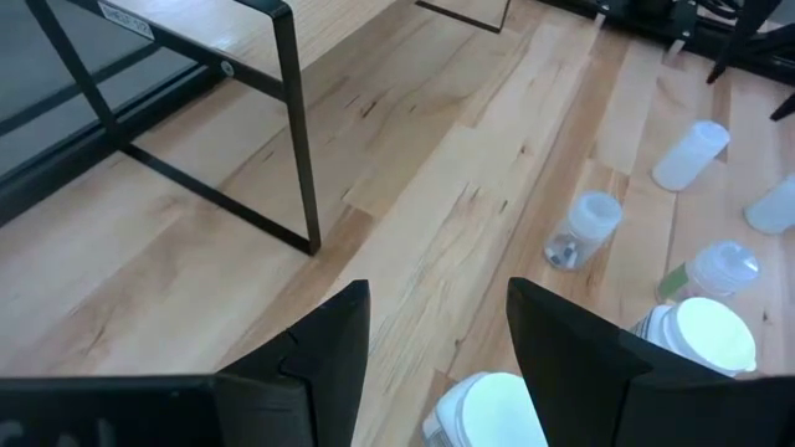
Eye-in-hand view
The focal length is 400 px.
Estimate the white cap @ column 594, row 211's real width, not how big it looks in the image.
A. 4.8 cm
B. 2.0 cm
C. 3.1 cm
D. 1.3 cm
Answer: C
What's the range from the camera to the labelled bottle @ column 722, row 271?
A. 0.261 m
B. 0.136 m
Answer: A
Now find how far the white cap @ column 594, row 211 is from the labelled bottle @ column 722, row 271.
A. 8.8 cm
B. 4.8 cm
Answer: A
